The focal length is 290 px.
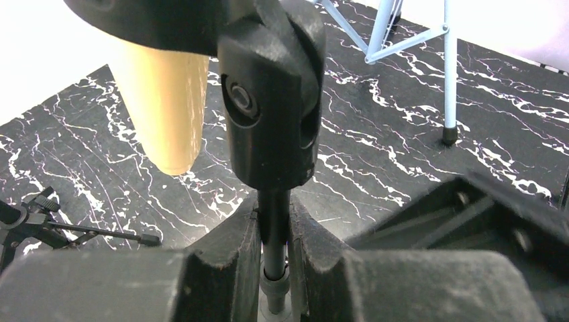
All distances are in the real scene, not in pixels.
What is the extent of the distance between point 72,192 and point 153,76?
14.99 inches

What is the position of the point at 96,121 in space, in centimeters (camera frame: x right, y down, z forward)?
(-28.3, -6.5, 44.5)

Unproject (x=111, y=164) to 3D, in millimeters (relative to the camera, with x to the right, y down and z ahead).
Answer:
(-234, 0, 400)

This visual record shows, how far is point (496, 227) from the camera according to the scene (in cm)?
11.1

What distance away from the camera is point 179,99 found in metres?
0.096

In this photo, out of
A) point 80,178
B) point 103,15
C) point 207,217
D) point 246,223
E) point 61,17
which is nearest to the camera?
point 103,15

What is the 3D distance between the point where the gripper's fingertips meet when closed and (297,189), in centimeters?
23.0

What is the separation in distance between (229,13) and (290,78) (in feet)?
0.065

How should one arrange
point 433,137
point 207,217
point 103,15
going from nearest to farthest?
point 103,15
point 207,217
point 433,137

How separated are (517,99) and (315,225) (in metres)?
0.538

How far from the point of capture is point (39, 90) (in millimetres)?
475

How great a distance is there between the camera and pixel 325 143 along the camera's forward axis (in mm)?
417

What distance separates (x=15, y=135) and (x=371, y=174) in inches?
20.70

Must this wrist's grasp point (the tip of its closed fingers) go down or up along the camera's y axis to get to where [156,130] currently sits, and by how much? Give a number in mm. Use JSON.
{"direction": "up", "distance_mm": 30}

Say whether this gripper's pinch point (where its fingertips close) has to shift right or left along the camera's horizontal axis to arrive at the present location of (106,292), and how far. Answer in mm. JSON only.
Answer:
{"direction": "left", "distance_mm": 16}

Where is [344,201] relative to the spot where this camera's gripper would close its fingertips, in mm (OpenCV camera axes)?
(84, 30, 216)

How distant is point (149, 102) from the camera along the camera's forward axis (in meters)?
0.093

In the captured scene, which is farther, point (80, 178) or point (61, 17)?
point (61, 17)

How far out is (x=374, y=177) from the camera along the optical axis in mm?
384

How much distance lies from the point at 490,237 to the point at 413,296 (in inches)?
4.28

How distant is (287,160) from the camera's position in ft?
0.272

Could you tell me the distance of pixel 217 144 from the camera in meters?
0.418

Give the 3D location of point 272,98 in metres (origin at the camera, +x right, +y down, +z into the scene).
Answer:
(-0.002, -0.015, 0.069)

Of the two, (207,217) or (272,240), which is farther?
(207,217)

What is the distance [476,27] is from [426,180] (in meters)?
0.395

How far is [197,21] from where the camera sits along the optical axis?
65mm

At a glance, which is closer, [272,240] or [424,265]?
[424,265]
